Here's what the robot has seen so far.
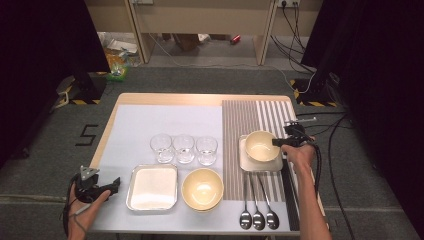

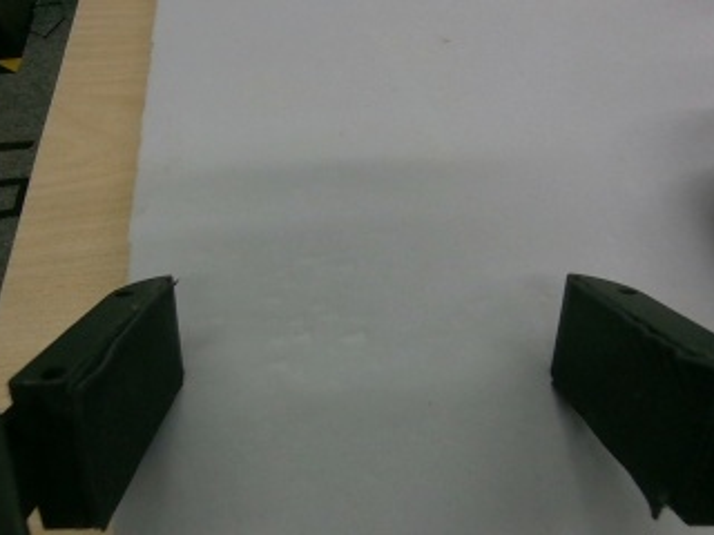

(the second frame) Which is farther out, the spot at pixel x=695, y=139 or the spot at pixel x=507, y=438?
The spot at pixel x=695, y=139

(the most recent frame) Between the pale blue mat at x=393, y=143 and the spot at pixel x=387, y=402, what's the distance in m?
~0.071 m

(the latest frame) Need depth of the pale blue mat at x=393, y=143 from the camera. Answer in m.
~0.135 m

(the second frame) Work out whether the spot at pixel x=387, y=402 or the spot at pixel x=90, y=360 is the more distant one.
The spot at pixel x=387, y=402

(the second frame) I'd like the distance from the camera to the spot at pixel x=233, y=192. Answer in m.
~0.126 m

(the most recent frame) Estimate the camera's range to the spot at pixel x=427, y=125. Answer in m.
~0.139 m

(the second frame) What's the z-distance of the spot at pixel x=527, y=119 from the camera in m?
~0.141 m

